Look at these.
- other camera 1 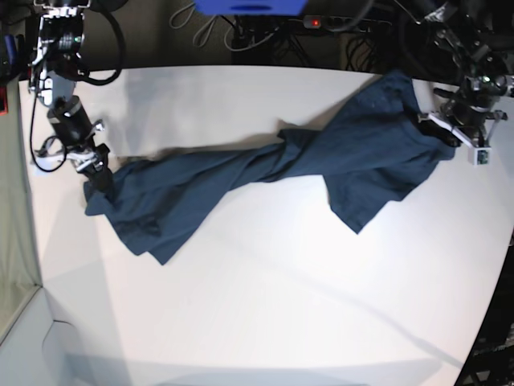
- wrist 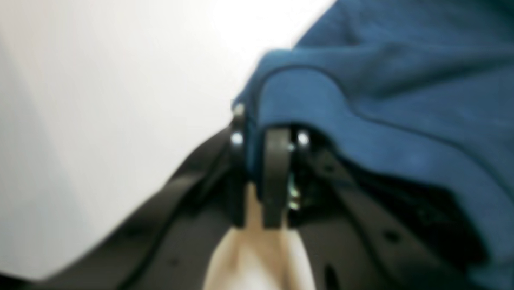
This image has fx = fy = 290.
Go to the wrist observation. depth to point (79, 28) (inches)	7.0
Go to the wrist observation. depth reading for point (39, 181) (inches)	6.9
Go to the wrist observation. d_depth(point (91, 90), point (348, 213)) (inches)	4.1
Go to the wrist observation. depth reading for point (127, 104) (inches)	6.7
